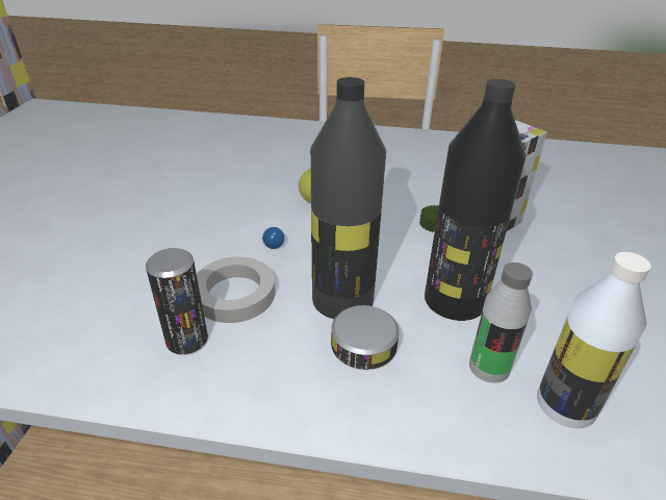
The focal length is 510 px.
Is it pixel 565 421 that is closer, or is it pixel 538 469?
pixel 538 469

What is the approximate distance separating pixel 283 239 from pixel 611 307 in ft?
1.576

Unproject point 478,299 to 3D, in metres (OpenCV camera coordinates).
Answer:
(0.193, 0.066, 0.684)

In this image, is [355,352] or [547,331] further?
[547,331]

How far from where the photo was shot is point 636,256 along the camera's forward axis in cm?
47.7

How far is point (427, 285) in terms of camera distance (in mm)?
720

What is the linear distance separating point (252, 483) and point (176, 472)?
20.5 centimetres

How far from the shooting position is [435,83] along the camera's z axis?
1798 millimetres

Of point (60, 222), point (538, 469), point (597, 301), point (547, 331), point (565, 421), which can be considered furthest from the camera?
point (60, 222)

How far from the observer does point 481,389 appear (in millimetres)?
612

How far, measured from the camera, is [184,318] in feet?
1.993

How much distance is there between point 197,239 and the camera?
0.845 meters

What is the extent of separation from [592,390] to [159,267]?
0.480 metres

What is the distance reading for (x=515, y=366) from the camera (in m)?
0.640

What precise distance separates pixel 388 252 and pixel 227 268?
0.255 meters

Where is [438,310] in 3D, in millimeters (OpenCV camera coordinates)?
(145, 84, 708)

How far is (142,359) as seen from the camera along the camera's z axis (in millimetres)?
639

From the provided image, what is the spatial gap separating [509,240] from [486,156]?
1.085 ft

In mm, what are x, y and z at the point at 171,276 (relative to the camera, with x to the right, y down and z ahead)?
(-179, 29, 567)

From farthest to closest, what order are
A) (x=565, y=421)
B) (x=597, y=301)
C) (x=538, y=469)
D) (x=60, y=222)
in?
1. (x=60, y=222)
2. (x=565, y=421)
3. (x=538, y=469)
4. (x=597, y=301)

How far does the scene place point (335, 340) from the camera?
629mm

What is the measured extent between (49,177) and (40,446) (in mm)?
827
